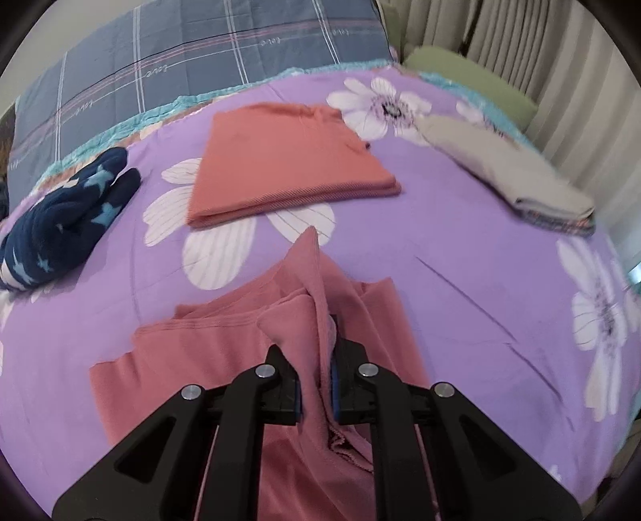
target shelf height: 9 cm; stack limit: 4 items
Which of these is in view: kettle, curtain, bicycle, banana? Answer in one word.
Curtain

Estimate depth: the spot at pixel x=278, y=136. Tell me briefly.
About 27.8 centimeters from the camera.

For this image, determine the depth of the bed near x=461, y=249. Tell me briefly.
Close to 18.1 centimeters.

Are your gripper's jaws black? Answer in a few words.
Yes, they are black.

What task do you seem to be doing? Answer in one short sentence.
I seem to be folding clothes on a bed.

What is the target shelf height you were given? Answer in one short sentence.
The target shelf height is 9 cm.

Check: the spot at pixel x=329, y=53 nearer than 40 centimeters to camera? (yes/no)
No.

